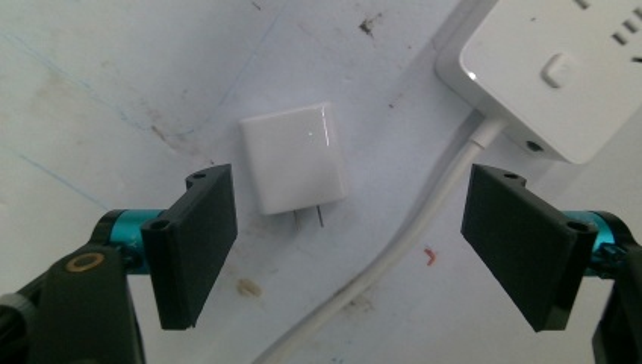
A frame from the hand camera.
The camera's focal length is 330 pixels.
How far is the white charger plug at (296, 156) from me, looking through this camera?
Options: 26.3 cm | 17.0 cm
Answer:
17.0 cm
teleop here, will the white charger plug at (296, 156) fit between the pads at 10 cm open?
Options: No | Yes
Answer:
Yes
